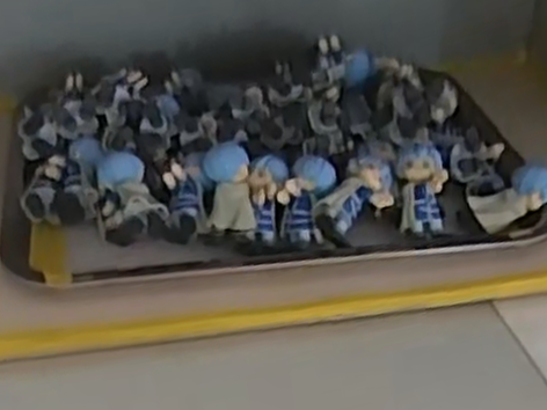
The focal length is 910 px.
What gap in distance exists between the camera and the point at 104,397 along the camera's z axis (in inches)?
18.36

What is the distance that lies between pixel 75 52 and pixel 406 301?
0.369 meters

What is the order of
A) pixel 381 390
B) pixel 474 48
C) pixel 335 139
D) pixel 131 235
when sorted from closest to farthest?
1. pixel 381 390
2. pixel 131 235
3. pixel 335 139
4. pixel 474 48

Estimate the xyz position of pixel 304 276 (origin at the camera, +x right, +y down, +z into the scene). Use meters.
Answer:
(0.018, 0.043, 0.542)

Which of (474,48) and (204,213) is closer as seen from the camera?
(204,213)

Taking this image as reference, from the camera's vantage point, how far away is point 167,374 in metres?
0.481

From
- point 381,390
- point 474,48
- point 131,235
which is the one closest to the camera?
point 381,390

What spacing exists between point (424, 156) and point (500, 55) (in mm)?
279

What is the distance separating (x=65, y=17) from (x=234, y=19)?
5.43 inches

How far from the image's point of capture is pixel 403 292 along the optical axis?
1.767ft

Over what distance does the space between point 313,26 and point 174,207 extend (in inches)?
11.05

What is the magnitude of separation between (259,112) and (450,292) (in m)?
0.176

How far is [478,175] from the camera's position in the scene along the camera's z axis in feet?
1.974

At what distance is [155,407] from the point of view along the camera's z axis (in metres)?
0.461

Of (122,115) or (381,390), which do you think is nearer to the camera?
(381,390)

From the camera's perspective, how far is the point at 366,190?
1.822ft

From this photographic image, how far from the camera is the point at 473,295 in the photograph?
54.3 centimetres

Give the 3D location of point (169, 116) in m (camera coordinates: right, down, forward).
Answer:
(-0.068, -0.058, 0.597)

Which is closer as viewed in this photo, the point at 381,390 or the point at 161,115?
the point at 381,390

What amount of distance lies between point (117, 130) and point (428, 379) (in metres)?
0.258

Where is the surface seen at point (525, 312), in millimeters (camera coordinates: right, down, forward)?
(149, 64, 539)

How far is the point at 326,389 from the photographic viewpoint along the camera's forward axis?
0.475 metres

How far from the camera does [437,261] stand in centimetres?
55.6
